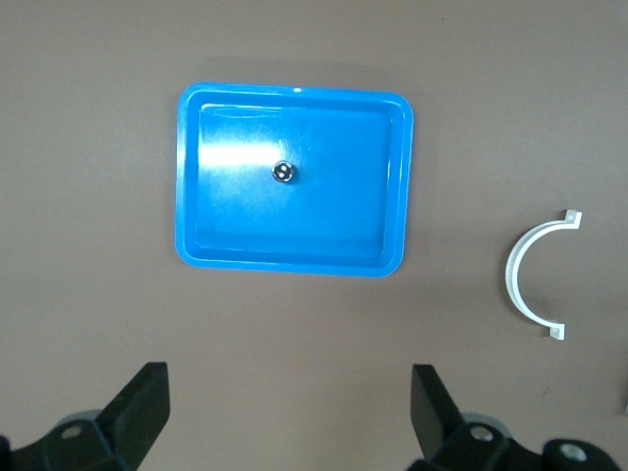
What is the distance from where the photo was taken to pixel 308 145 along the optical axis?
2.012 ft

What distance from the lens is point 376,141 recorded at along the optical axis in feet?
2.011

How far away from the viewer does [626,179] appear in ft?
2.031

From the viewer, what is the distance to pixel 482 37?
0.596 meters

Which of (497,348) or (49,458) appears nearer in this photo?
(49,458)

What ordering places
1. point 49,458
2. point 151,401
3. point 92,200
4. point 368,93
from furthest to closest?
point 92,200, point 368,93, point 151,401, point 49,458

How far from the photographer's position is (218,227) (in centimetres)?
62.8

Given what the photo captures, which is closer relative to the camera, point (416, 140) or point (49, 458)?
point (49, 458)

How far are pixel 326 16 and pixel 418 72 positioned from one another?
0.513 feet

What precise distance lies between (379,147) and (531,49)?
265 mm

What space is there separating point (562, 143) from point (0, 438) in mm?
707

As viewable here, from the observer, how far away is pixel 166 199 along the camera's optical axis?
24.53 inches

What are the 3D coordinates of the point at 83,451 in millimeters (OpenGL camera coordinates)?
(-54, -51, -97)

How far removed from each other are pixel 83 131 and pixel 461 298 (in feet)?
2.054

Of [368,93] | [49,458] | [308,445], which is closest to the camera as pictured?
[49,458]

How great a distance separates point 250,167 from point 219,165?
0.152 feet

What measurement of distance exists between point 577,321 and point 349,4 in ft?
1.958

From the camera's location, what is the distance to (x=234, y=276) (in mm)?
637

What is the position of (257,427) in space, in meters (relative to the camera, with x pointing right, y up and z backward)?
(-0.091, -0.310, -0.666)

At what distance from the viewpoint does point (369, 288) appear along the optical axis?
0.639 meters

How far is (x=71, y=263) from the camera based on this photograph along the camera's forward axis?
0.634 meters

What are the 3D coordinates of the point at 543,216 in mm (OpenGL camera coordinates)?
(350, 29, -626)

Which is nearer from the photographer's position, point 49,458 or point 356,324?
point 49,458
